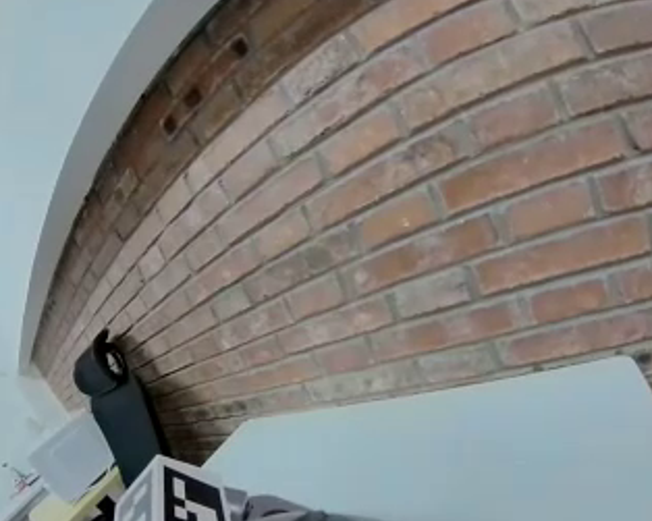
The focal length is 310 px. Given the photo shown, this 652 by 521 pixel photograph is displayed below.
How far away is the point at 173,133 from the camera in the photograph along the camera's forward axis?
561mm

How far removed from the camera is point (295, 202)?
19.43 inches

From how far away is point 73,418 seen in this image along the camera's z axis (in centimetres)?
87.6

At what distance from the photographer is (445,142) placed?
1.250 ft

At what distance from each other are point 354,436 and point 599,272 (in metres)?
0.427

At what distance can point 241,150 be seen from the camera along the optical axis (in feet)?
1.676

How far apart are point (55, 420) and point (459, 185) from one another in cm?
260.4

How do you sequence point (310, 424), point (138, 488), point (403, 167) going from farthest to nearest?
point (310, 424), point (403, 167), point (138, 488)

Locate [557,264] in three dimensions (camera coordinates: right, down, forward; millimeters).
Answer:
(285, -11, 345)

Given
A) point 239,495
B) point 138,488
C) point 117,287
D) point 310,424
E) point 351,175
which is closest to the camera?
point 138,488

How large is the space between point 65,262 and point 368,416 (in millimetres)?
1065

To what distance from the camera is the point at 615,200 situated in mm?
299

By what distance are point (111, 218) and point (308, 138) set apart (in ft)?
1.832

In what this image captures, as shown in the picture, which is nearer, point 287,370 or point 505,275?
point 505,275

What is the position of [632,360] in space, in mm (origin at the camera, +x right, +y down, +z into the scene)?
(397, 97, 292)

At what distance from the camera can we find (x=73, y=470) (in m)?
0.766

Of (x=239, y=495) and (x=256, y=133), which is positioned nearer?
(x=239, y=495)

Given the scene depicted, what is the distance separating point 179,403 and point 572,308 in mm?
980

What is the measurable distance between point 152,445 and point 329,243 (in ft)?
2.264

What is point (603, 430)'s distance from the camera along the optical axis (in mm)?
225

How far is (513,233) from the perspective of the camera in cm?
36.5

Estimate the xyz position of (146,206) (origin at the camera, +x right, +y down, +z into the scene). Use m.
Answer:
(-0.376, -0.130, 0.647)

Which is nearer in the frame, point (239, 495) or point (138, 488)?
point (138, 488)
